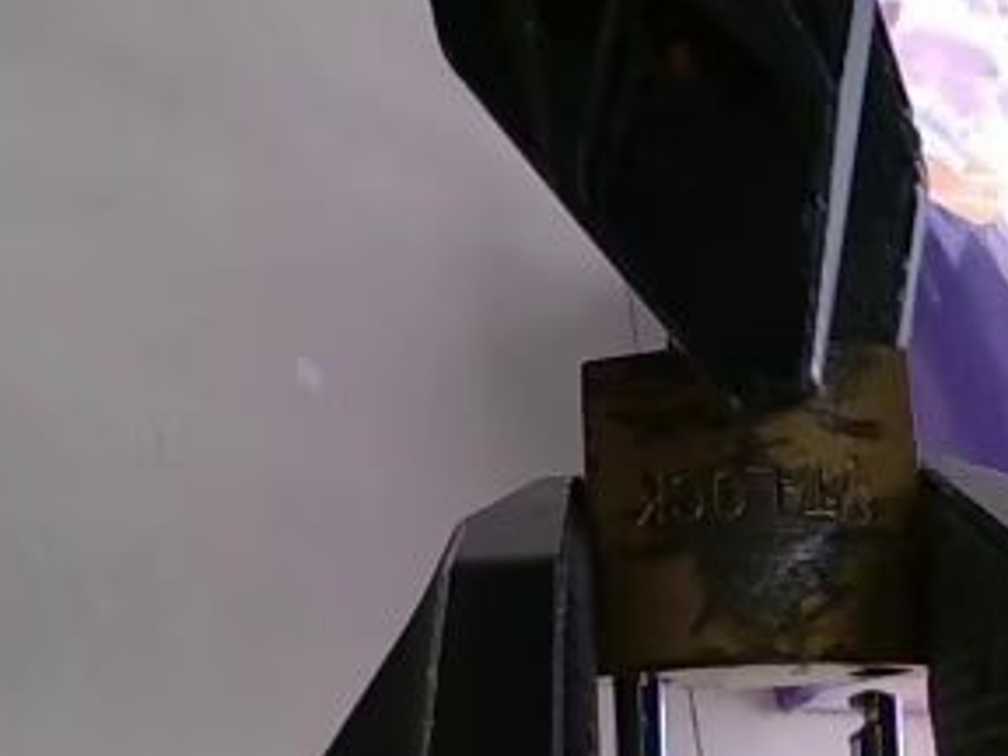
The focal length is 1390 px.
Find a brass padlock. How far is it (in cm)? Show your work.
Pixel: (754, 530)
Edges: (591, 516), (913, 505)
Size in the image = sqrt((913 - 591)^2 + (516 - 505)^2) = 322 px
Real size: about 2.2 cm
Distance from the camera = focal length * real size / size in the image = 1390 * 2.2 / 322 = 9.5 cm
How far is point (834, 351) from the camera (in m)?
0.097
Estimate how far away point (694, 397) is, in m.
0.097
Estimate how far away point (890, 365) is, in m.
0.097
